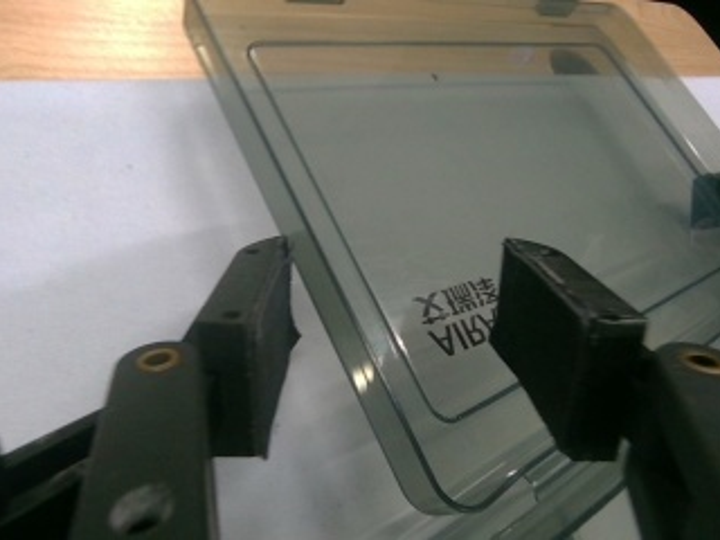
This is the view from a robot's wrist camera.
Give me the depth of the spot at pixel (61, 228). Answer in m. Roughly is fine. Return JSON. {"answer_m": 0.11}
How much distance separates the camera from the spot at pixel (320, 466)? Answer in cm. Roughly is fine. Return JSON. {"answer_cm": 11}
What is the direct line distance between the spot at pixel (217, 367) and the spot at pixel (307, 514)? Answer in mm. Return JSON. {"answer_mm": 53}
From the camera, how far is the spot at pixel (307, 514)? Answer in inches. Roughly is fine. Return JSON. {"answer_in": 4}
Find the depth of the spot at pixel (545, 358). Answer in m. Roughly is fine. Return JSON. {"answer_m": 0.08}
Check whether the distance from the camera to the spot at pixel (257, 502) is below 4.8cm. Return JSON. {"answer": false}
